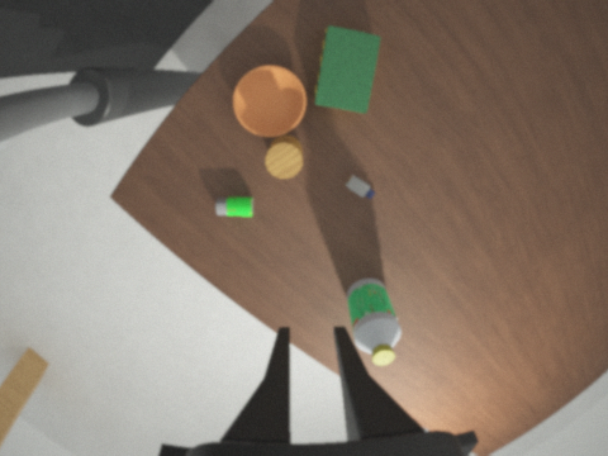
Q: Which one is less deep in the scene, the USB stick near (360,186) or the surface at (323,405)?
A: the USB stick near (360,186)
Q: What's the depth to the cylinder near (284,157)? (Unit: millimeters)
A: 376 millimeters
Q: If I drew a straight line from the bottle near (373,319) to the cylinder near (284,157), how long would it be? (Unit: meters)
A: 0.248 meters
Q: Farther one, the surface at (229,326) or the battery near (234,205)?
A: the surface at (229,326)
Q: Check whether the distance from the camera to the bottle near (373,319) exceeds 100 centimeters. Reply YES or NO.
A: NO
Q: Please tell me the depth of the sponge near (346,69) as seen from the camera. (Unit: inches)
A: 14.0 inches
